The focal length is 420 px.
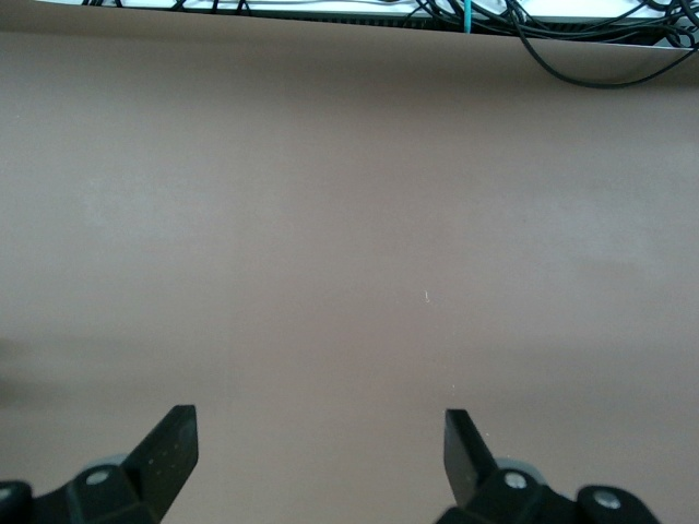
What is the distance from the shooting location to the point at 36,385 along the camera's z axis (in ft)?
1.83

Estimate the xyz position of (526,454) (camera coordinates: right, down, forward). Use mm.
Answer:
(236, 258, 566)

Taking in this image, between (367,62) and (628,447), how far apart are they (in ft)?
2.06

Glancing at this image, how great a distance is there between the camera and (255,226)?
0.56m

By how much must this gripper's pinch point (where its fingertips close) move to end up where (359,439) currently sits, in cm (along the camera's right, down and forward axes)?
(2.1, 17.5, 40.0)

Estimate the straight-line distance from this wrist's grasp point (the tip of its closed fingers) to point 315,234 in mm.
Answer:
414

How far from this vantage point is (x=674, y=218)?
1.869 feet

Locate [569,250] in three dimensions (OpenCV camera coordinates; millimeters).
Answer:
(293, -18, 568)

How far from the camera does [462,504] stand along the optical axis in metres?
0.12

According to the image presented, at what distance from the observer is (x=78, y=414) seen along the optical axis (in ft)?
1.83

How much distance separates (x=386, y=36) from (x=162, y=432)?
57.5 cm

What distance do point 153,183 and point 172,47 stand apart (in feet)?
0.61

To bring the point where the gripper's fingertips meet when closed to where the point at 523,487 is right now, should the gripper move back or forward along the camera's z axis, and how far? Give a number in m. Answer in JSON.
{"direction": "back", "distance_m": 0.064}

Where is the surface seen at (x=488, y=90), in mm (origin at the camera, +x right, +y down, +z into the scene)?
(184, -235, 567)

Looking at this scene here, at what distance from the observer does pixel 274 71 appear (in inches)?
22.19

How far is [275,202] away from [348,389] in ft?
0.88

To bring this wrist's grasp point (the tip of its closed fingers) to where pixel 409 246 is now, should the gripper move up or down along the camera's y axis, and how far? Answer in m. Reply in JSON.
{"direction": "up", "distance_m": 0.083}

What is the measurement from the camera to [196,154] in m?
0.56

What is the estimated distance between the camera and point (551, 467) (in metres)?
0.57

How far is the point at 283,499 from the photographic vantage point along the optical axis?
56.2 cm

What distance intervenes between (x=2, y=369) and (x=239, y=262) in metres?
0.35

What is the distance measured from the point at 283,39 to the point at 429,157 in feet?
0.83
